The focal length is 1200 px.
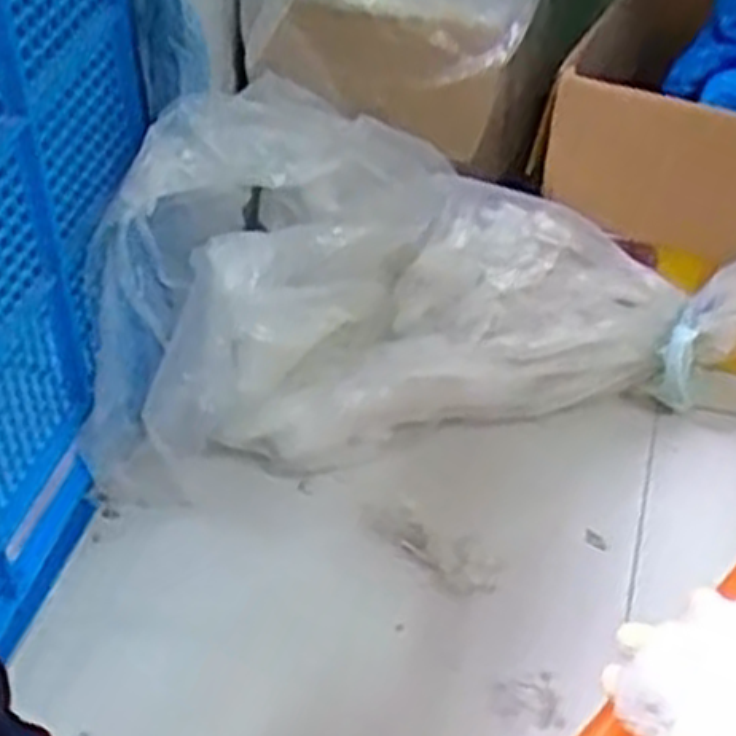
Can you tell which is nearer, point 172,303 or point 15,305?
point 15,305

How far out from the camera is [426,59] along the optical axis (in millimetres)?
1159

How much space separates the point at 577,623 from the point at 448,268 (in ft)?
1.107

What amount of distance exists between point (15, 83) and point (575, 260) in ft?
1.658

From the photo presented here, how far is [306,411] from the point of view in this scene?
107.3cm

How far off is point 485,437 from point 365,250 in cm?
21.1

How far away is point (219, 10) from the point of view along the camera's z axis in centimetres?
115.8

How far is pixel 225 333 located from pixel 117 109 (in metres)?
0.208

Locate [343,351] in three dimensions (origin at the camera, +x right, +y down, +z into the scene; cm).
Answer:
(-2.2, -1.4, 108.9)

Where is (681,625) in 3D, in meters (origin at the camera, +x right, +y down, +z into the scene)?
(0.150, 0.123, 0.567)

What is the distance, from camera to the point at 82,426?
1.056m

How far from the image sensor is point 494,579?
102.4 cm

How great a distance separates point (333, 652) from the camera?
3.292ft

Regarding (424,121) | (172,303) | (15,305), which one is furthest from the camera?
(424,121)

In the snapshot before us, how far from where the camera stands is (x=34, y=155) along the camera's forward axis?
897 millimetres

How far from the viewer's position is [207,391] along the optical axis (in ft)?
3.433

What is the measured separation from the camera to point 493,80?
1185 millimetres

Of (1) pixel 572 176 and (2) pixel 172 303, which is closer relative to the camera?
(2) pixel 172 303

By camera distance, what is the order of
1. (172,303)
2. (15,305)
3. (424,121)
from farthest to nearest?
1. (424,121)
2. (172,303)
3. (15,305)

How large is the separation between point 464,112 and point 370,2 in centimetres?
13.9

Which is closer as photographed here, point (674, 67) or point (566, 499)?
point (566, 499)

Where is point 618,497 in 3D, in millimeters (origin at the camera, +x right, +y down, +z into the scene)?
(231, 120, 1101)

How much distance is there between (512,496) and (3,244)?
1.619 ft
